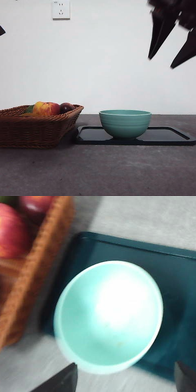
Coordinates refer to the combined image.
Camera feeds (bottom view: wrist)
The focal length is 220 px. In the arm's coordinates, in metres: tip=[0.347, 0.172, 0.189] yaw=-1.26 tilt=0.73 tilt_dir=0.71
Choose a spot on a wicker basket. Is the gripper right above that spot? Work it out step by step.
Wicker basket: pixel (26, 296)
Where the gripper would land: (167, 377)
Gap right in the image: about -0.178 m
Gap up in the image: about 0.104 m
Image right, in the arm's axes = (cos(yaw), sin(yaw)) = (cos(-1.26), sin(-1.26)) = (0.306, -0.952)
Image up, in the arm's axes = (-sin(yaw), cos(yaw)) = (0.952, 0.306)
Move = gap right * image right + gap up * image up = -0.178 * (0.306, -0.952) + 0.104 * (0.952, 0.306) = (0.045, 0.201) m
New position = tip + move = (0.347, 0.172) + (0.045, 0.201) = (0.392, 0.373) m
Length of the move = sqrt(0.045^2 + 0.201^2) = 0.206 m
Lined up (within 0.02 m)? 0.206 >= 0.02, so no
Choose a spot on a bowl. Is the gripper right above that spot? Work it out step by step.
Bowl: pixel (108, 316)
Where the gripper would land: (167, 377)
Gap right in the image: about -0.075 m
Gap up in the image: about 0.079 m
Image right, in the arm's axes = (cos(yaw), sin(yaw)) = (cos(-1.26), sin(-1.26)) = (0.306, -0.952)
Image up, in the arm's axes = (-sin(yaw), cos(yaw)) = (0.952, 0.306)
Move = gap right * image right + gap up * image up = -0.075 * (0.306, -0.952) + 0.079 * (0.952, 0.306) = (0.052, 0.096) m
New position = tip + move = (0.347, 0.172) + (0.052, 0.096) = (0.399, 0.268) m
Length of the move = sqrt(0.052^2 + 0.096^2) = 0.109 m
Lined up (within 0.02 m)? 0.109 >= 0.02, so no
